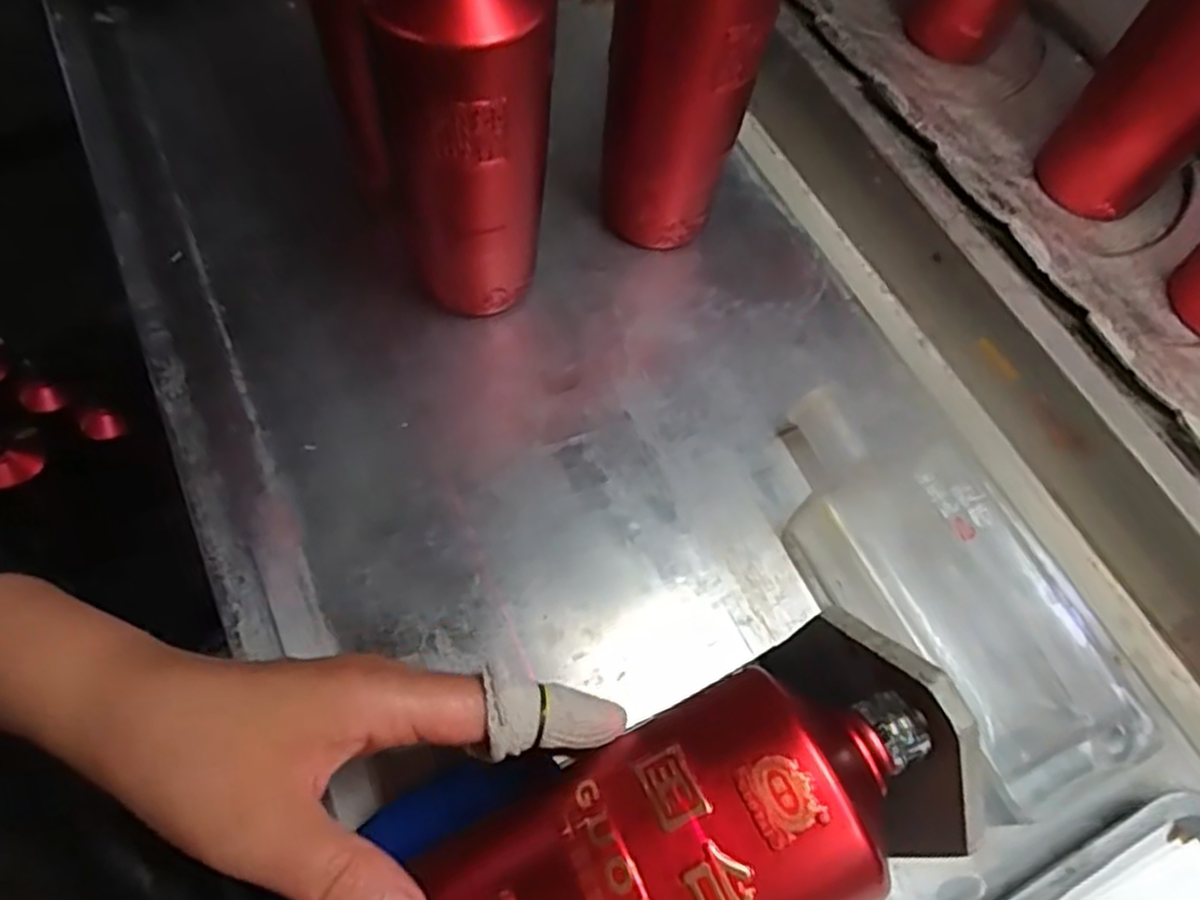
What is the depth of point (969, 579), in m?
0.36
